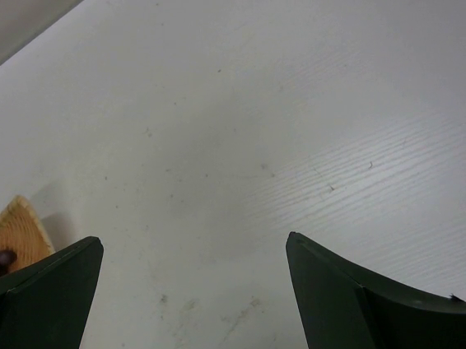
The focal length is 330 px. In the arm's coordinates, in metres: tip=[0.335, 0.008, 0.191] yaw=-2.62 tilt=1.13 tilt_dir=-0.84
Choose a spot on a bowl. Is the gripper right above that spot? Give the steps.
Bowl: pixel (17, 230)
Going straight down, the gripper lands at: (274, 256)
Error right in the picture ≈ -0.304 m
Error up in the picture ≈ 0.039 m
Picture right, in the arm's axes = (cos(yaw), sin(yaw)) = (cos(-2.62), sin(-2.62)) = (-0.867, -0.498)
Picture up, in the arm's axes = (-sin(yaw), cos(yaw)) = (0.498, -0.867)
Move = error right · picture right + error up · picture up = -0.304 · (-0.867, -0.498) + 0.039 · (0.498, -0.867) = (0.283, 0.118) m
New position = tip + move = (0.335, 0.008) + (0.283, 0.118) = (0.618, 0.126) m
Length of the move = √(0.283² + 0.118²) = 0.307 m
Lined up (within 0.02 m)? 0.307 ≥ 0.02, so no
